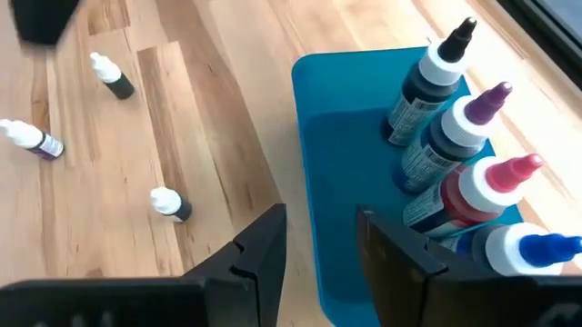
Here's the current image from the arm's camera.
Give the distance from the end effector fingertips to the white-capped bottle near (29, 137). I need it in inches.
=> around 10 inches
